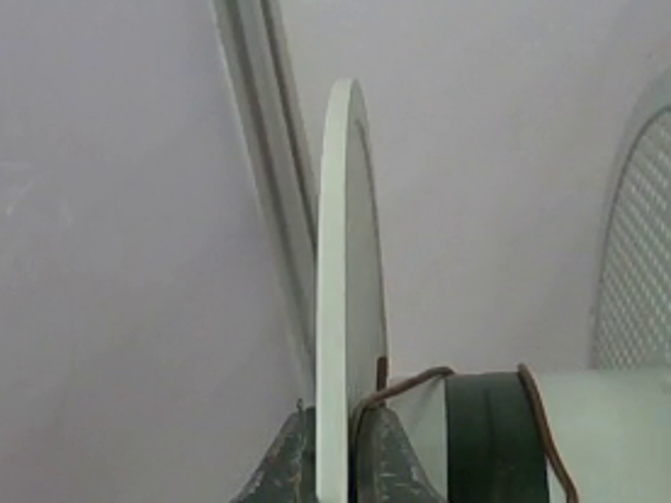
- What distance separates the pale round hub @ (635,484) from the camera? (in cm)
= 16.2
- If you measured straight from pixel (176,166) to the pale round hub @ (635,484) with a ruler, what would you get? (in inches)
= 18.6
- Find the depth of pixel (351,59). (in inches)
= 24.5
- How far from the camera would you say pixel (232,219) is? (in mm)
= 658
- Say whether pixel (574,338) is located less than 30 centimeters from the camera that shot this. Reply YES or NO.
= NO
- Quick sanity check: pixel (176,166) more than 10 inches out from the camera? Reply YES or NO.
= YES
